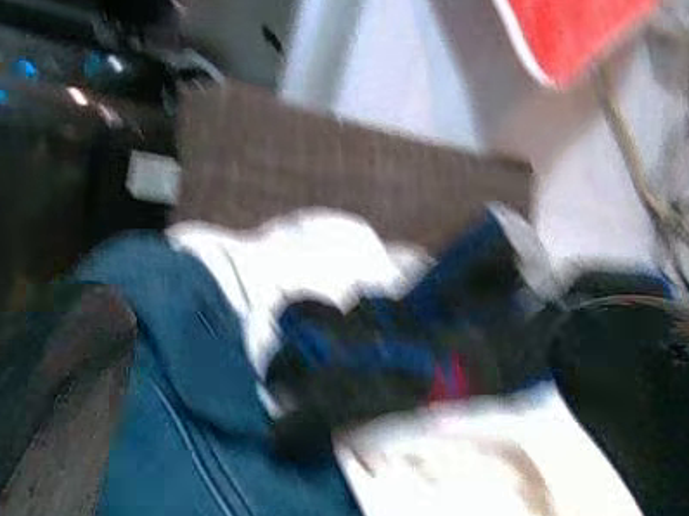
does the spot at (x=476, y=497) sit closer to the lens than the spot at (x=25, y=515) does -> No.
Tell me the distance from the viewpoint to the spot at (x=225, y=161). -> 569 mm.
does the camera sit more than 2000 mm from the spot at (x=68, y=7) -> No.
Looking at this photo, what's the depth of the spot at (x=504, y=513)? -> 203 mm.
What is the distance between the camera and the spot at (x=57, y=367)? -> 71 mm.
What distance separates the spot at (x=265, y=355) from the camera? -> 280 mm.
